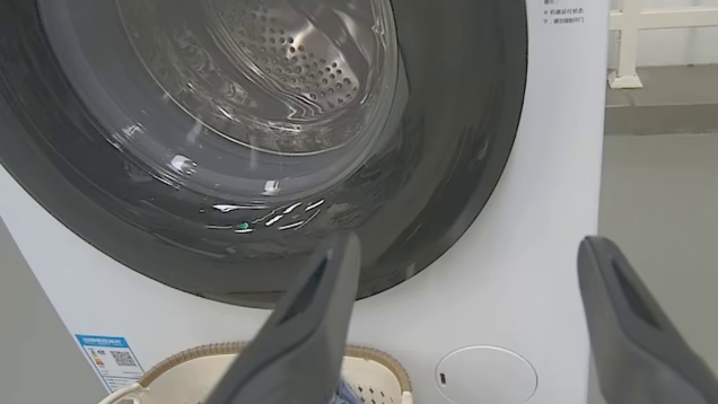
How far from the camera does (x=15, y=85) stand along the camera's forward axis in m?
0.484

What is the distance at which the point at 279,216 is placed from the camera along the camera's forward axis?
493mm

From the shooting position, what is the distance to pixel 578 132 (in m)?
0.396

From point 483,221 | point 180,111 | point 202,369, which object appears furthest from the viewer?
point 202,369

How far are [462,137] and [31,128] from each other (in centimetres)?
36.0

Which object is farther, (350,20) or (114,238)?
(114,238)

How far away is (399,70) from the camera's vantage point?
1.316 ft

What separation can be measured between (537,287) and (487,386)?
0.473 feet

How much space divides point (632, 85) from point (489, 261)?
852 millimetres

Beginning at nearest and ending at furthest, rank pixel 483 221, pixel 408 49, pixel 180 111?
pixel 408 49
pixel 483 221
pixel 180 111

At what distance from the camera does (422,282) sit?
514 mm

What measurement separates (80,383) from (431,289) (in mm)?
527

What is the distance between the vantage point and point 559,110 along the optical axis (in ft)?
1.282

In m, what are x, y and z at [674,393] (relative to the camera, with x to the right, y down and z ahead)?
(0.039, 0.024, 0.066)

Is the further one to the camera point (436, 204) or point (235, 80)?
point (235, 80)

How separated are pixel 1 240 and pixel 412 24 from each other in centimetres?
108.4

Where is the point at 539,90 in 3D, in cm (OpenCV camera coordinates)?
(12.9, -8.0, 38.7)

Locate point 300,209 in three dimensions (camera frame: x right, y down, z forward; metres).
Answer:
(-0.048, 0.006, 0.485)

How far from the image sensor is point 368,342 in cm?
57.4

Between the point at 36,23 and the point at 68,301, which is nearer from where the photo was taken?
the point at 36,23

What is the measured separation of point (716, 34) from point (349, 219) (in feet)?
3.682

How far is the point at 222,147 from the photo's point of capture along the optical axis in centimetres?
53.5

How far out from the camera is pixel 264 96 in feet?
1.657
